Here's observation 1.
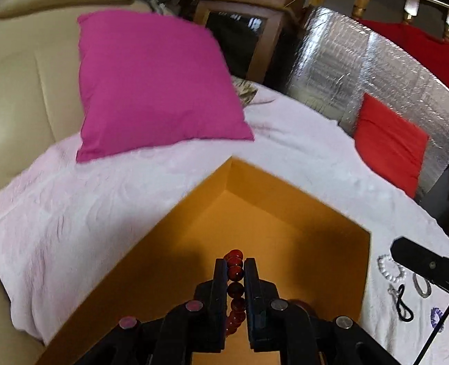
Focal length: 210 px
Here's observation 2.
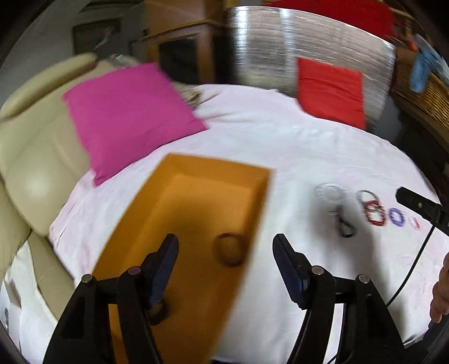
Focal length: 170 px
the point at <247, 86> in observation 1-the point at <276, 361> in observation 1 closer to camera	The point at <276, 361> in observation 1
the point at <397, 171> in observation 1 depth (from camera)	0.678 m
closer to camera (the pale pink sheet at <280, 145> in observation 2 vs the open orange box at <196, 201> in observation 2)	The open orange box
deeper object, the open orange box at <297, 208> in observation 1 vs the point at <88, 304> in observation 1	The open orange box at <297, 208> in observation 1
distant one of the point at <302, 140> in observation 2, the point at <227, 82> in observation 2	The point at <227, 82> in observation 2
